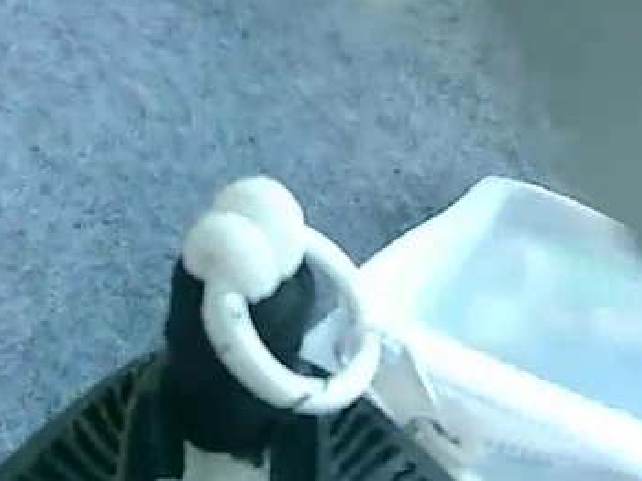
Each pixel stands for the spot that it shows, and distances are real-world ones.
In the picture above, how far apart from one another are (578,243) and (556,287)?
2.0 centimetres

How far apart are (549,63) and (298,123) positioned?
0.429 ft

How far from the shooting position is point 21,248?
260 mm

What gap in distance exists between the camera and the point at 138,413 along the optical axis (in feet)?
0.350

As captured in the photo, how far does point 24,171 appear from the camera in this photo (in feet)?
0.907

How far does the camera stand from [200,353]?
10.6 cm

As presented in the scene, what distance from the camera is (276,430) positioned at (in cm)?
11.3

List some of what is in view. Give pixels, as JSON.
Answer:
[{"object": "white ring", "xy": [294, 318]}]

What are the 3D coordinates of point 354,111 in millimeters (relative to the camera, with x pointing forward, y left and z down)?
(331, -14, -52)

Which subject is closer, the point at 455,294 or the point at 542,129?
the point at 455,294

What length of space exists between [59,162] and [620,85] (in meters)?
0.250

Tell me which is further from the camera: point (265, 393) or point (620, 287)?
point (620, 287)

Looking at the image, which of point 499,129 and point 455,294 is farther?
point 499,129

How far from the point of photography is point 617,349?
0.963 ft

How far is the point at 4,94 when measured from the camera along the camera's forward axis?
0.293 meters

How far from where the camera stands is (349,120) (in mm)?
327

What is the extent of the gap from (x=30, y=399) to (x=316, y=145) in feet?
0.461

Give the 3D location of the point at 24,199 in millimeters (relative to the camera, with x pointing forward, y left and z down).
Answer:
(271, 99, -14)
